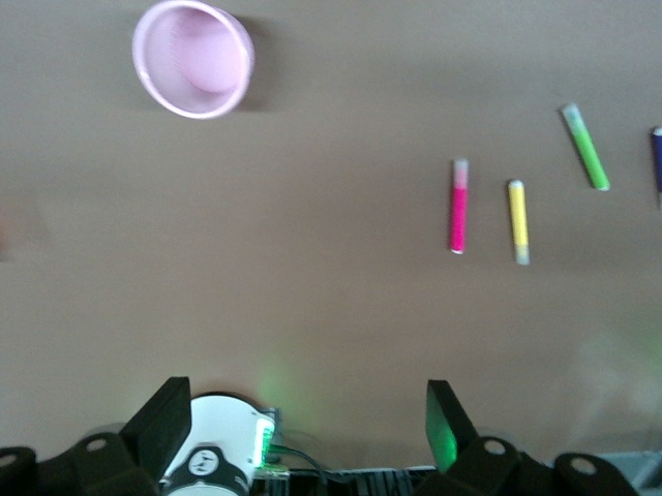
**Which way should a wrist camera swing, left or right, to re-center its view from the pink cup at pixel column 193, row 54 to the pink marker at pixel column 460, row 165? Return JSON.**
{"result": "right"}

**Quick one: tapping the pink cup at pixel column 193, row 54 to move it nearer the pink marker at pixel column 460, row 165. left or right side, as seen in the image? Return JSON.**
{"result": "left"}

